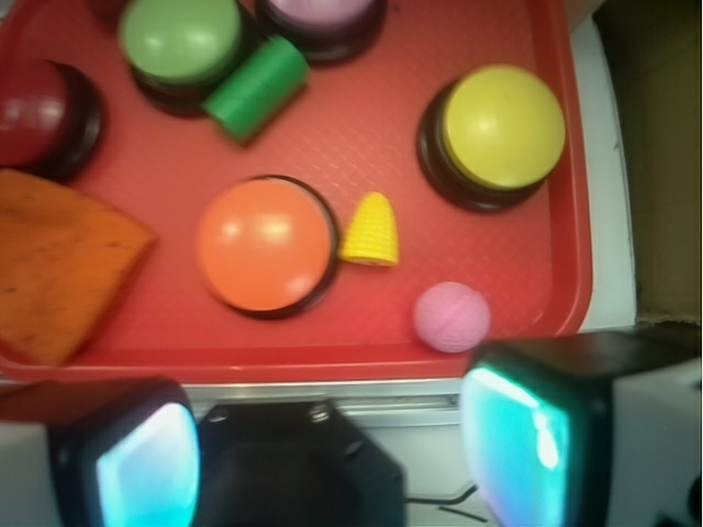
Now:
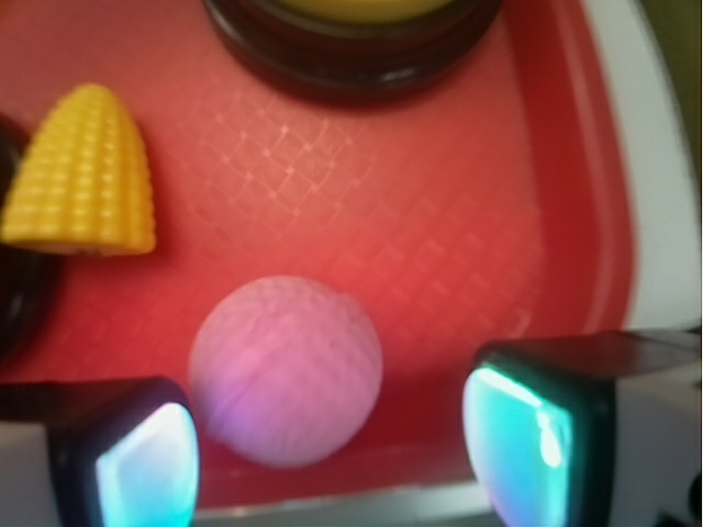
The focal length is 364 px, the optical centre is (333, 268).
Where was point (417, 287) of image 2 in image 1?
[495, 293]
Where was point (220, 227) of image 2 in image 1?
[414, 257]
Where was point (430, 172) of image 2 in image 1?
[506, 243]
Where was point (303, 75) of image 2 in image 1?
[460, 199]
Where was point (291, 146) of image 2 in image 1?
[448, 226]
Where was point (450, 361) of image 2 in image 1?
[507, 328]
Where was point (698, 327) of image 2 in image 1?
[629, 330]
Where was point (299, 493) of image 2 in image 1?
[441, 374]
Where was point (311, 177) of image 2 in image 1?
[455, 240]
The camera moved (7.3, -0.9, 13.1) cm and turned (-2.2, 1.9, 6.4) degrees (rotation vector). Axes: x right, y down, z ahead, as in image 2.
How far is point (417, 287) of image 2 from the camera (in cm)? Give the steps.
Match in image 1: (495, 293)
Lens distortion: small
Corrected for the turn = (495, 293) rotated by (2.2, -1.9, -6.4) degrees = (482, 262)
Parallax in x = 482 − 417 = 65 px
Pixels from centre = 482 − 333 = 149 px
Depth = (focal length × move right − pixels from centre × move ahead) ÷ parallax = (364 × 7.3 − 149 × 13.1) ÷ 65 = (2657.2 − 1951.9) ÷ 65 = 705.3 ÷ 65 = 10.9 cm
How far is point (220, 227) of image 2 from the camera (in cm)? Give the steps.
Match in image 1: (414, 257)
Lens distortion: small
Corrected for the turn = (414, 257) rotated by (2.2, -1.9, -6.4) degrees = (399, 235)
Parallax in x = 399 − 220 = 179 px
Pixels from centre = 399 − 333 = 66 px
Depth = (focal length × move right − pixels from centre × move ahead) ÷ parallax = (364 × 7.3 − 66 × 13.1) ÷ 179 = (2657.2 − 864.6) ÷ 179 = 1792.6 ÷ 179 = 10.0 cm
